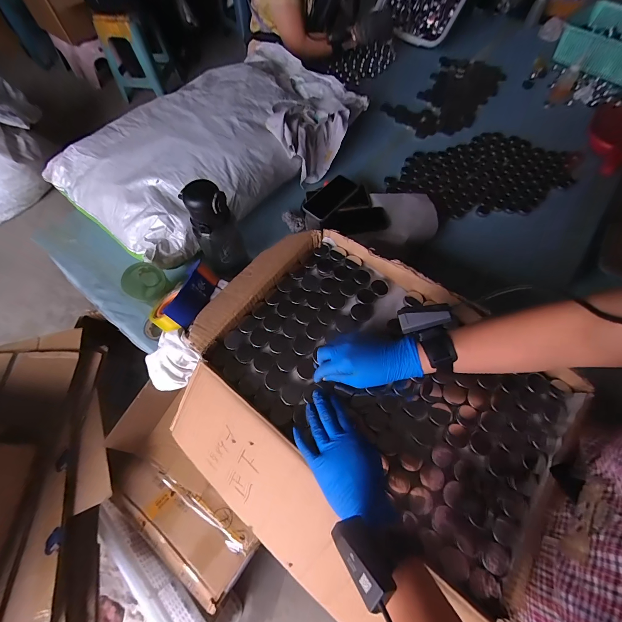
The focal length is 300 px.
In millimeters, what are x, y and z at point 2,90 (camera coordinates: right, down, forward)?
(-1871, -1339, 1810)

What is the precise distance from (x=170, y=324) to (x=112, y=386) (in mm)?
446

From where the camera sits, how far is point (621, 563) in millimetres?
208

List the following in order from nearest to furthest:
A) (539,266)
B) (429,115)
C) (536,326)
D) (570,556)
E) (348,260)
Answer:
(570,556)
(536,326)
(348,260)
(539,266)
(429,115)

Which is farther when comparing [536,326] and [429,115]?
[429,115]

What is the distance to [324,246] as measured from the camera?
24.40 inches

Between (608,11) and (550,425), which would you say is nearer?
(550,425)

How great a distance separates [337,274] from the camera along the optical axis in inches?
22.68

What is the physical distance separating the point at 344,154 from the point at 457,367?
82.0 cm

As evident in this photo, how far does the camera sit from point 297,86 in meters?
1.00

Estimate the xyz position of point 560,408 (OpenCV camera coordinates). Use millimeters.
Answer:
(384, 151, 460)

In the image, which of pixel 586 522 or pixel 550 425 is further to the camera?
pixel 550 425

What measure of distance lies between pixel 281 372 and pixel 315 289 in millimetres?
167

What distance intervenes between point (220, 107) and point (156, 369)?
707 mm

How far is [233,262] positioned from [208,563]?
75.6 centimetres

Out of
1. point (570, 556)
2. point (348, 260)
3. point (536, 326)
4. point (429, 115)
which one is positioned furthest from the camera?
point (429, 115)

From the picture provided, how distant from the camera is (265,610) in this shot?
972 mm

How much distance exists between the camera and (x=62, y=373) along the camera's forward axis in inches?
32.18

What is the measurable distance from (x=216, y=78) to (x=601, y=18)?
4.856ft

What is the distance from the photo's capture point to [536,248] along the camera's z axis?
888 mm

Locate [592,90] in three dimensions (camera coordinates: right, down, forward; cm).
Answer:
(101.9, -79.9, 108.2)

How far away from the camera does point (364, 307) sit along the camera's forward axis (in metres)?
0.55

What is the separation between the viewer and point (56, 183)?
32.79 inches
